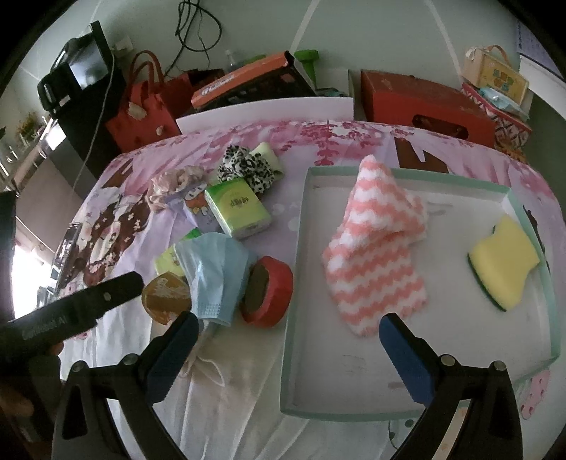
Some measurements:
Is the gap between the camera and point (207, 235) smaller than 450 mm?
yes
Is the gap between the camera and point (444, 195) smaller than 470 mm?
yes
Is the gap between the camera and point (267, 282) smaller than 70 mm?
no
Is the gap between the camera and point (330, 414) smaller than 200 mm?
yes
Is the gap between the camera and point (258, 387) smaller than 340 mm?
yes
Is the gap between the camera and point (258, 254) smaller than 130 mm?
no
